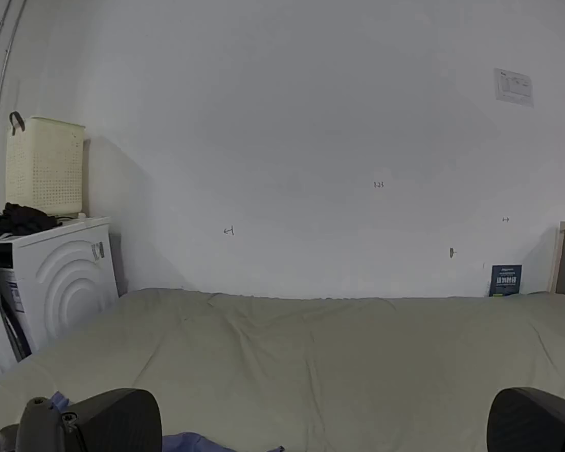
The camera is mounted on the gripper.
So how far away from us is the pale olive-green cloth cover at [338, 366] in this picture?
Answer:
Close to 0.652 metres.
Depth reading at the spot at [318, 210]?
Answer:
1.196 metres from the camera.
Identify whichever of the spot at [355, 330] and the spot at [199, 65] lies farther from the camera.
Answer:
Probably the spot at [199, 65].
